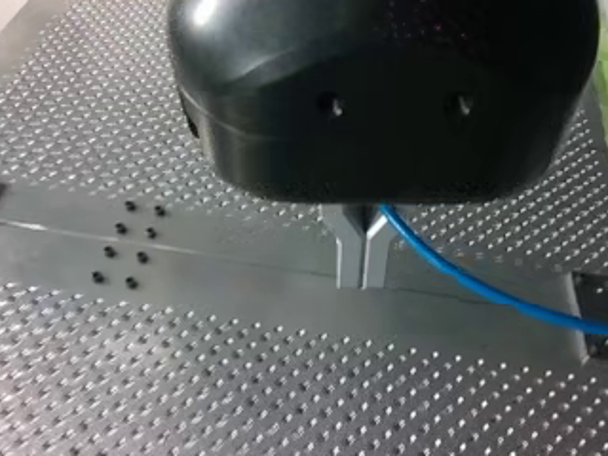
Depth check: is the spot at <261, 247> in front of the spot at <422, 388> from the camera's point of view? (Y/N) N
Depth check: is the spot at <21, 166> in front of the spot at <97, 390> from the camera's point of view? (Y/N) N
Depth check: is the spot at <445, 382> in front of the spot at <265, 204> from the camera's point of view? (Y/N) Y
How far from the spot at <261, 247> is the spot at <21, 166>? Estimated: 10.6 inches.
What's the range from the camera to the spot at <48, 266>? 20.9 inches from the camera.
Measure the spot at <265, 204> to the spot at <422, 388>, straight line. ~9.7 inches
